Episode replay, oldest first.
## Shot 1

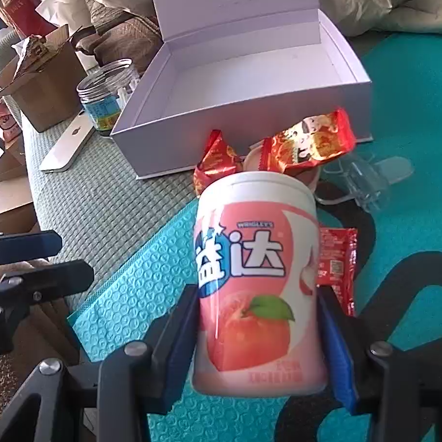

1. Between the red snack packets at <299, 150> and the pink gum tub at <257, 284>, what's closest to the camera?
The pink gum tub is closer.
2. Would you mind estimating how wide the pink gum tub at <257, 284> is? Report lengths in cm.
Around 4.2 centimetres across.
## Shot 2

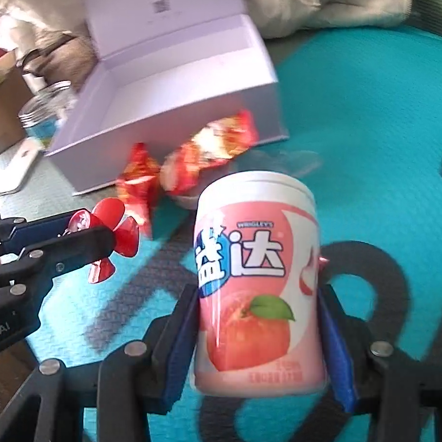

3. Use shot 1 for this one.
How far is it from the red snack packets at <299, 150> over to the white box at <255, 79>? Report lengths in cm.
About 18.6 centimetres.
